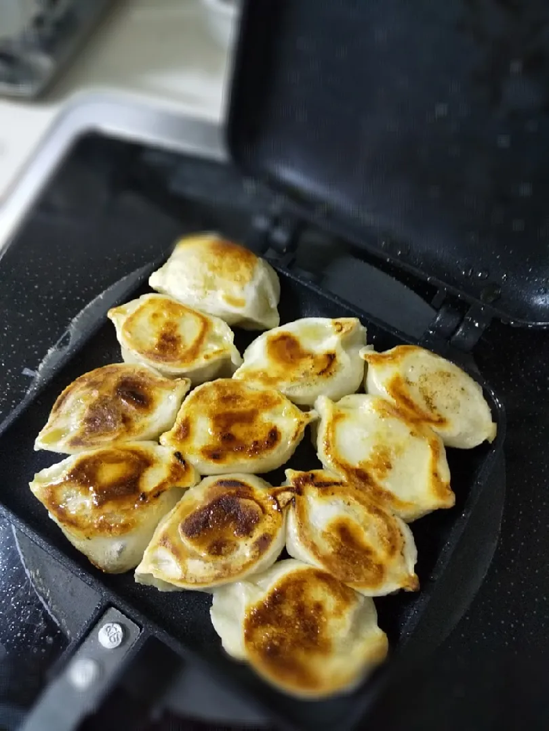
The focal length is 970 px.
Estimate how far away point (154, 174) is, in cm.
38.9
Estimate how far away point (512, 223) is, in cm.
40.1
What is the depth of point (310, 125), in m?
0.40
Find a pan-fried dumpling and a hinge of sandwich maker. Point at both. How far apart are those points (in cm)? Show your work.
Pan-fried dumpling: at (299, 630), depth ~ 34.7 cm
Hinge of sandwich maker: at (455, 325), depth ~ 42.5 cm
Difference in the image plane ~ 13.2 cm
Depth difference = 42.5 - 34.7 = 7.8 cm
Distance = sqrt(difference in the image plane**2 + depth difference**2) = sqrt(13.2**2 + 7.8**2) = 15.3 cm
